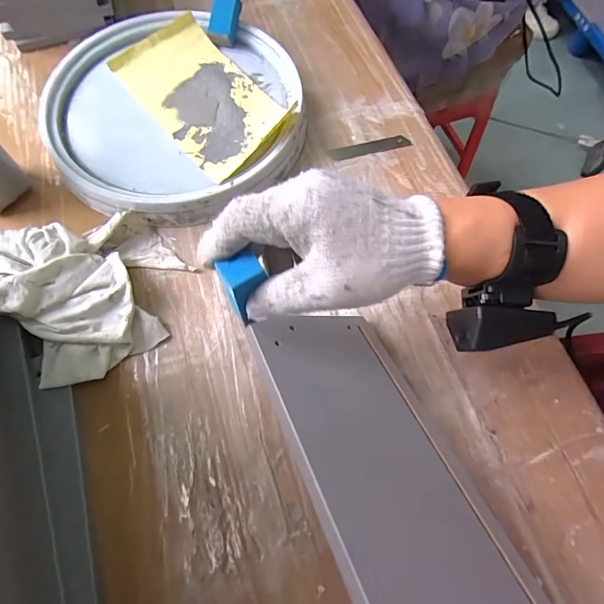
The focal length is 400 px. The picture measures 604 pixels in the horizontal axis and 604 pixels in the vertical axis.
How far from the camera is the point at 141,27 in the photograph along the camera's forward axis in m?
0.53

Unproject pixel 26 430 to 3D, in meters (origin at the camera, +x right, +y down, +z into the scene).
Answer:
(-0.236, 0.110, 0.343)

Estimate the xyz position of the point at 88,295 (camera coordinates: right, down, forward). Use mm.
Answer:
(-199, -6, 374)

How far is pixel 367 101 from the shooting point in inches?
20.18

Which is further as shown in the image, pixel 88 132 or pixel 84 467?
pixel 88 132

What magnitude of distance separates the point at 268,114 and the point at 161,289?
0.779 feet

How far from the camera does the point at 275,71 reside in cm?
50.5

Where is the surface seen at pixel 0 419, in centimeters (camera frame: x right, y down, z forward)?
(-24.7, 9.6, 32.7)

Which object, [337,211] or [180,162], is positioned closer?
[337,211]

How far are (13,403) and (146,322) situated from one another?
125 mm

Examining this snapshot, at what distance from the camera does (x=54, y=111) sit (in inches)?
18.48

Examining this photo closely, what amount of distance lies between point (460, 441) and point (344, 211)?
0.25m

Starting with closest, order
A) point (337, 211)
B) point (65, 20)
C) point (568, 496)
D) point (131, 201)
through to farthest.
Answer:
point (337, 211)
point (568, 496)
point (131, 201)
point (65, 20)

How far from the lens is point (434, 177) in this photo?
468mm

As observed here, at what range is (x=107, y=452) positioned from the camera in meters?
0.36

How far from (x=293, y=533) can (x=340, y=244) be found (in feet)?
0.81

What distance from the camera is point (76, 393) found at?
1.190 ft

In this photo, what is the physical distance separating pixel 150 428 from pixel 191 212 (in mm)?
218

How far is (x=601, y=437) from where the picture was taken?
357mm

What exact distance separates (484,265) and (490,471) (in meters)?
0.21

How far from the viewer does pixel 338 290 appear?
227 millimetres

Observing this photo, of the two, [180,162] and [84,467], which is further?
[180,162]

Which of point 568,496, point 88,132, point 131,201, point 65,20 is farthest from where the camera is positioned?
point 65,20
